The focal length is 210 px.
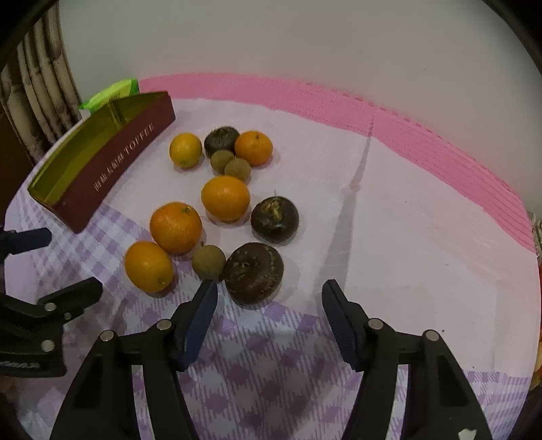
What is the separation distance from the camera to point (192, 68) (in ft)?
1.302

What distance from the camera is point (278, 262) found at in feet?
0.420

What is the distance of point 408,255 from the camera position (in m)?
0.160

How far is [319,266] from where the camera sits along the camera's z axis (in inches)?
6.15

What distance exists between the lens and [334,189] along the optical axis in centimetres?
19.8

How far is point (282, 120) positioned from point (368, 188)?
155 millimetres

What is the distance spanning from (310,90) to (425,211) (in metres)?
0.295

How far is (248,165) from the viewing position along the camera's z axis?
19.0 cm

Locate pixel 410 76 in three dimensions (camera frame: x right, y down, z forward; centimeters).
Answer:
(25.5, -27.8, 23.5)

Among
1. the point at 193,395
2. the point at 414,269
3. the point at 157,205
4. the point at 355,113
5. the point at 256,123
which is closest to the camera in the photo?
the point at 193,395

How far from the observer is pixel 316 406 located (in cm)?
9.8

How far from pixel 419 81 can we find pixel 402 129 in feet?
0.380

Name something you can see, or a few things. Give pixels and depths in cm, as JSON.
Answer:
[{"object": "maroon tin", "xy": [112, 159], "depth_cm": 18.5}]

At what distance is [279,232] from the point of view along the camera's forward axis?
153mm

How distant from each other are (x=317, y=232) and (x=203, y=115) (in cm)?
25.0

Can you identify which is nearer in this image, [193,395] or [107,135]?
[193,395]

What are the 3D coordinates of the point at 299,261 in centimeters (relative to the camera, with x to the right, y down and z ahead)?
(2.3, 2.5, 15.8)
